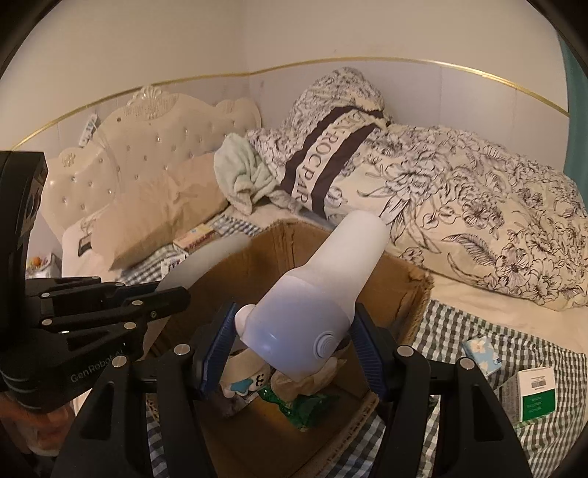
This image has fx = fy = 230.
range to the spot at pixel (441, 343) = 29 centimeters.
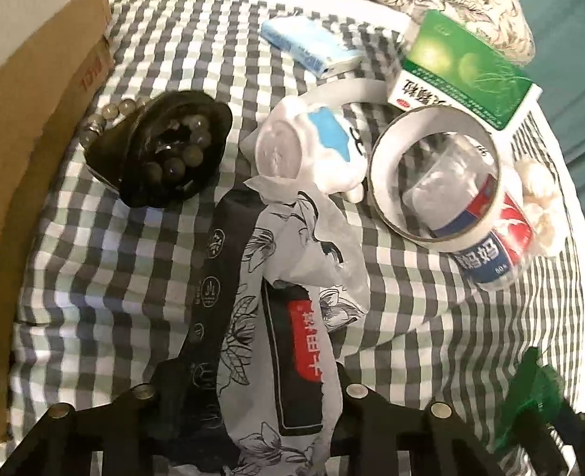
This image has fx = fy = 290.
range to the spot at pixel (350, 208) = 17 centimeters.
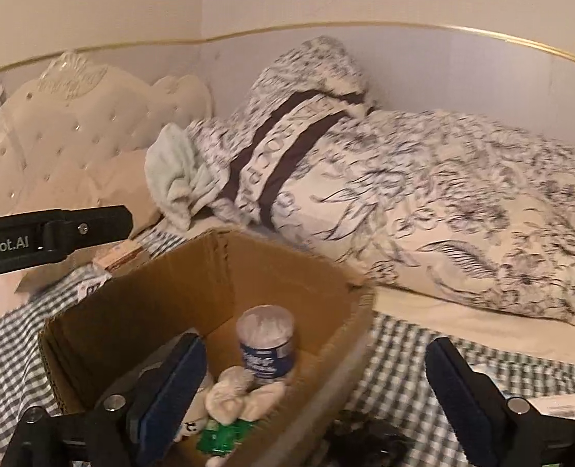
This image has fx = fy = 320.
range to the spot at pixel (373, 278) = 52 centimeters.
